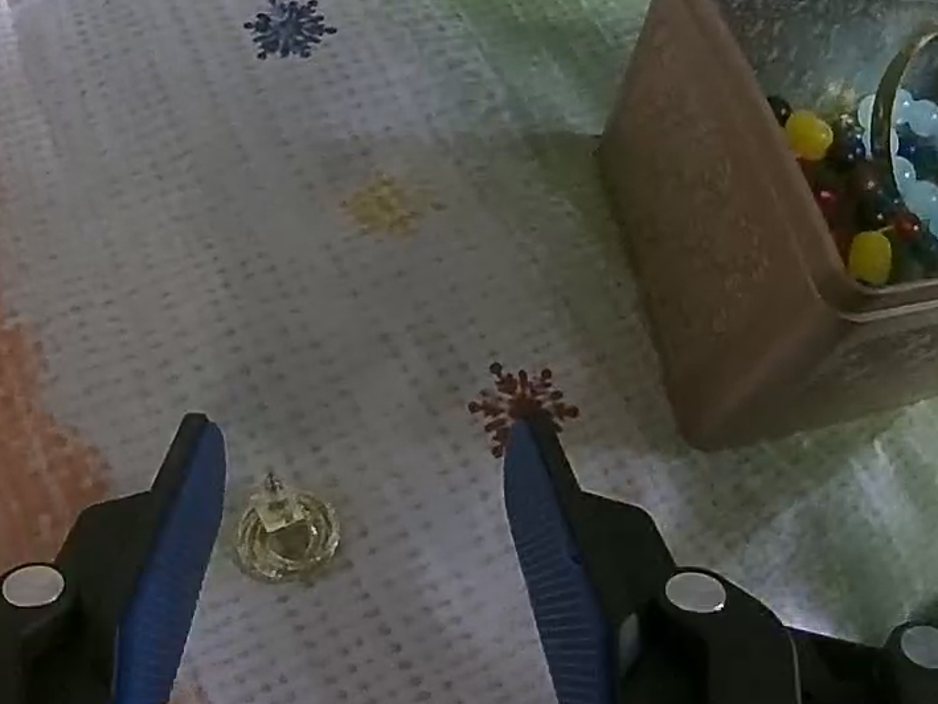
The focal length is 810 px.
Teleop here, how wide is the gold earring so I can set the jaws? A rough figure will do. -> 20 millimetres.
Work out how far the tabletop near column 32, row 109 is from the camera's viewpoint. A rough figure will do. -> 197 millimetres.
Of the gold earring and the tin box, which is a longer way from the camera? -> The tin box.
